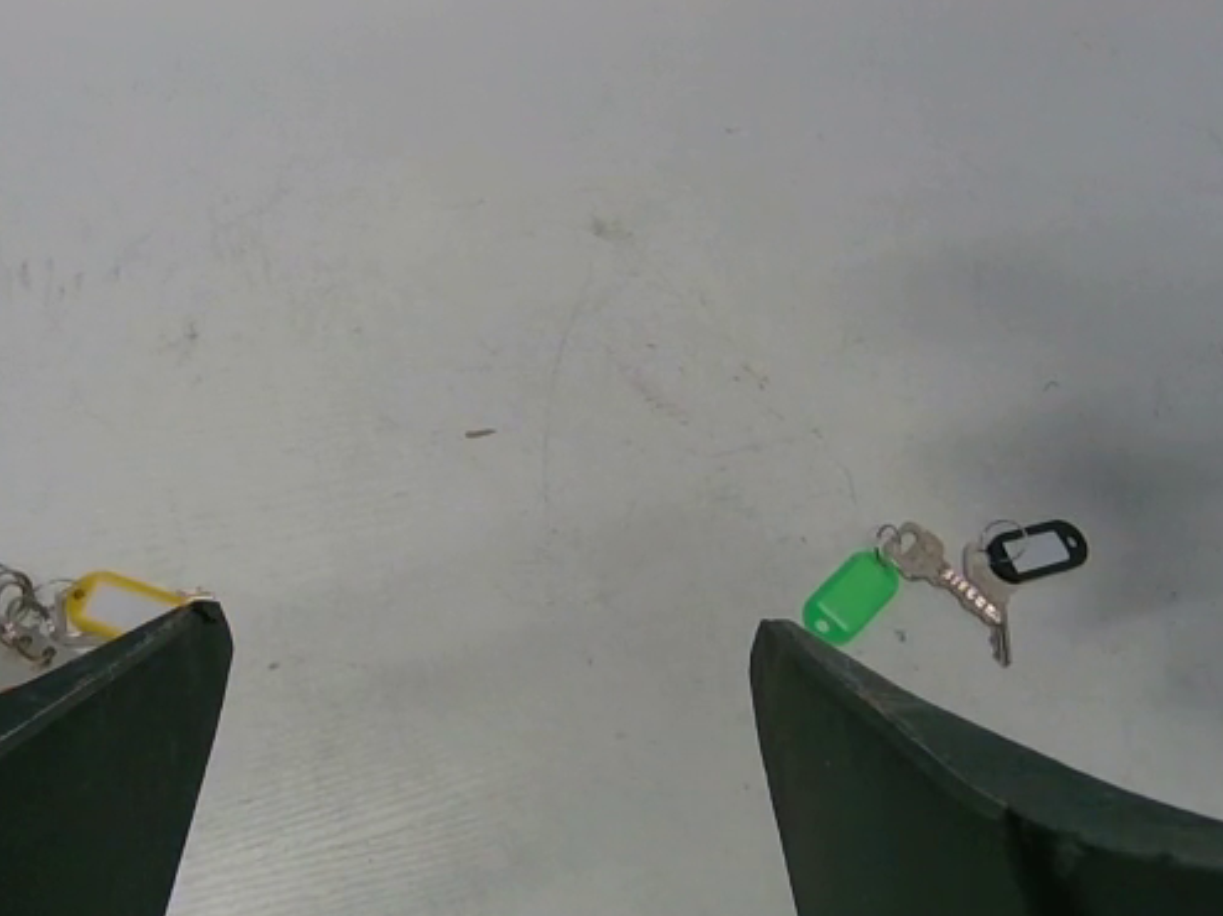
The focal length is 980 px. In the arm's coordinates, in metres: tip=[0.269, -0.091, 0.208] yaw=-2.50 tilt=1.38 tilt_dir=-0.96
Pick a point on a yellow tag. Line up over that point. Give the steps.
Yellow tag: pixel (107, 605)
Spot straight below the gripper: (414, 851)
Error right in the image ≈ -0.113 m
Error up in the image ≈ 0.078 m
Image right, in the arm's axes = (cos(yaw), sin(yaw)) = (cos(-2.50), sin(-2.50)) = (-0.801, -0.598)
Image up, in the arm's axes = (-sin(yaw), cos(yaw)) = (0.598, -0.801)
Move = error right * image right + error up * image up = -0.113 * (-0.801, -0.598) + 0.078 * (0.598, -0.801) = (0.137, 0.005) m
New position = tip + move = (0.269, -0.091) + (0.137, 0.005) = (0.406, -0.086) m
Distance to move = sqrt(0.137^2 + 0.005^2) = 0.137 m
Lined up to begin with (within 0.02 m)? 0.137 >= 0.02, so no
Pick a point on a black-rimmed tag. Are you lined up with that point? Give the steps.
Black-rimmed tag: pixel (1053, 548)
Spot straight below the gripper: (414, 851)
Error right in the image ≈ 0.263 m
Error up in the image ≈ 0.132 m
Image right, in the arm's axes = (cos(yaw), sin(yaw)) = (cos(-2.50), sin(-2.50)) = (-0.801, -0.598)
Image up, in the arm's axes = (-sin(yaw), cos(yaw)) = (0.598, -0.801)
Move = error right * image right + error up * image up = 0.263 * (-0.801, -0.598) + 0.132 * (0.598, -0.801) = (-0.132, -0.263) m
New position = tip + move = (0.269, -0.091) + (-0.132, -0.263) = (0.137, -0.354) m
Distance to move = sqrt((-0.132)^2 + (-0.263)^2) = 0.294 m
Lined up (within 0.02 m)? 0.294 >= 0.02, so no
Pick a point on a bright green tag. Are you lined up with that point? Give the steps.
Bright green tag: pixel (860, 587)
Spot straight below the gripper: (414, 851)
Error right in the image ≈ 0.170 m
Error up in the image ≈ 0.106 m
Image right, in the arm's axes = (cos(yaw), sin(yaw)) = (cos(-2.50), sin(-2.50)) = (-0.801, -0.598)
Image up, in the arm's axes = (-sin(yaw), cos(yaw)) = (0.598, -0.801)
Move = error right * image right + error up * image up = 0.170 * (-0.801, -0.598) + 0.106 * (0.598, -0.801) = (-0.073, -0.187) m
New position = tip + move = (0.269, -0.091) + (-0.073, -0.187) = (0.196, -0.278) m
Distance to move = sqrt((-0.073)^2 + (-0.187)^2) = 0.201 m
Lined up (within 0.02 m)? 0.201 >= 0.02, so no
